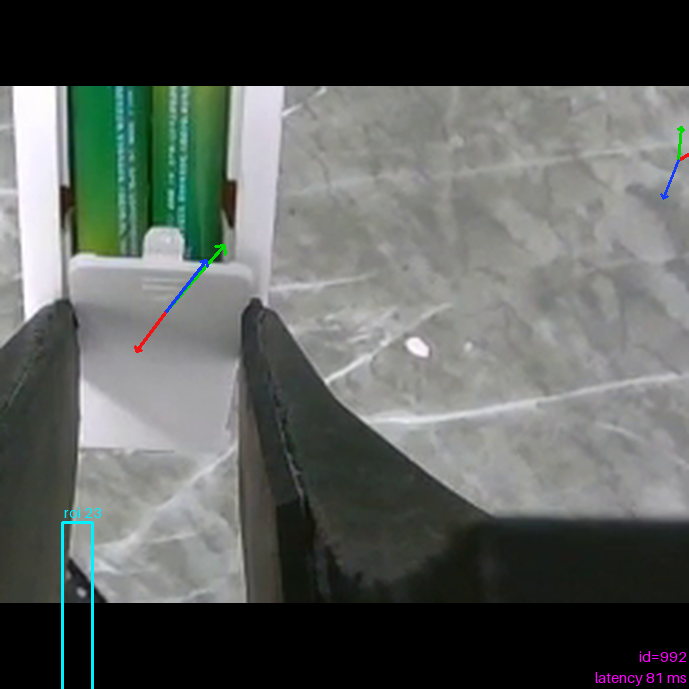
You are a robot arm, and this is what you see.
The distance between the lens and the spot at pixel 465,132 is 12 inches.
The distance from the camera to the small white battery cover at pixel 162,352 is 6 inches.
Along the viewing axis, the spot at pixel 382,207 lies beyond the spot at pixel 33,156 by 7 inches.
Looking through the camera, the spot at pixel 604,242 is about 13 inches away.
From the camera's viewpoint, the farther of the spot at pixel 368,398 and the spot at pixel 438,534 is the spot at pixel 368,398.
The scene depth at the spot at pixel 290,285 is 12 inches.
